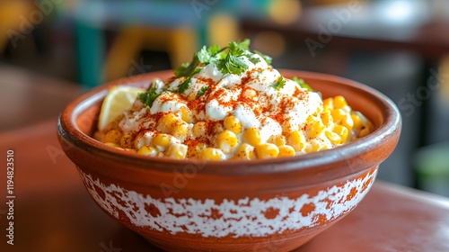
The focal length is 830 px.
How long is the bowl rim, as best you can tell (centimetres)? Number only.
16.0
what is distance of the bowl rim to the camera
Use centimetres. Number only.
37.3
